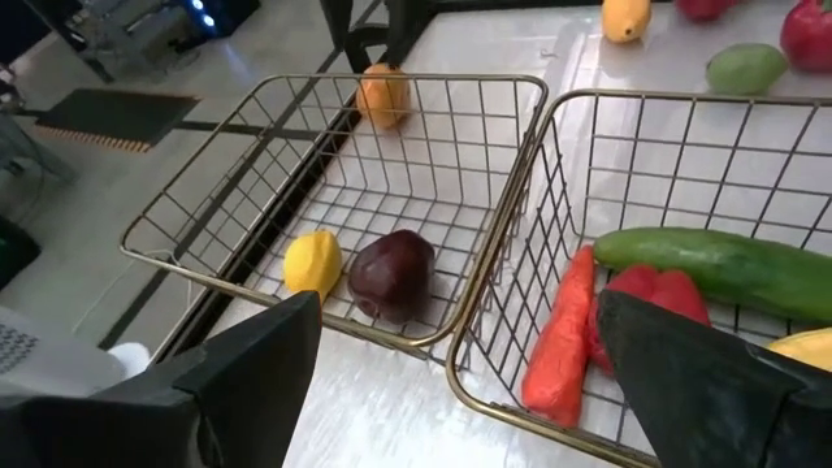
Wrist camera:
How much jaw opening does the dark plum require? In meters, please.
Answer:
0.064
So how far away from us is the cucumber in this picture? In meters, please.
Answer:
0.275
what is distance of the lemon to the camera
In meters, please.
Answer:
0.363
